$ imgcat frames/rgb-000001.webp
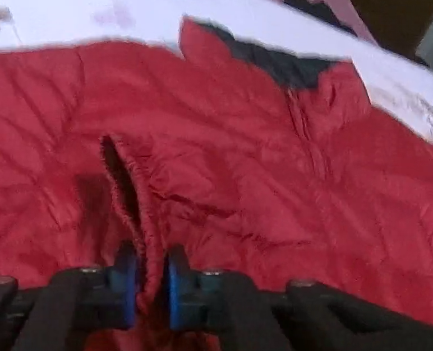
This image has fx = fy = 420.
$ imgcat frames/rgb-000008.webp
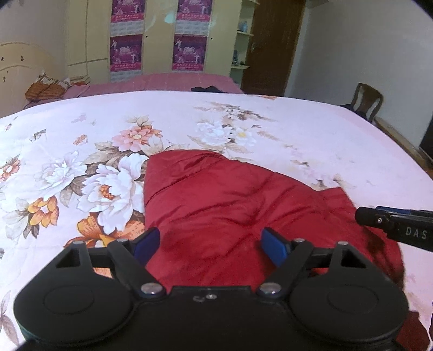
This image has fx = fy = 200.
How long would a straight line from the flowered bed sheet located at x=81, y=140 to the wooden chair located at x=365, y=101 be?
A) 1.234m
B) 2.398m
B
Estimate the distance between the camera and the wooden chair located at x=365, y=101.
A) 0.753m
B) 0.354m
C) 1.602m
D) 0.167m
C
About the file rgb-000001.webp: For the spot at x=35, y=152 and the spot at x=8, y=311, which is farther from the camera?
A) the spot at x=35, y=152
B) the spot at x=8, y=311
A
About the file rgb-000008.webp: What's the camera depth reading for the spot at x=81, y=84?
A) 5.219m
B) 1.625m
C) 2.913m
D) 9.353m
B
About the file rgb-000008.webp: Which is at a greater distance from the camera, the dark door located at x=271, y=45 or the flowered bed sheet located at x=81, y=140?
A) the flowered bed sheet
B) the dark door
B
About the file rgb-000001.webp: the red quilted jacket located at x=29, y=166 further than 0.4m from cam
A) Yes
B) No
B
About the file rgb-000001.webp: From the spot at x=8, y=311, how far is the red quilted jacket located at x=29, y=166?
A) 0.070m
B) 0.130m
B
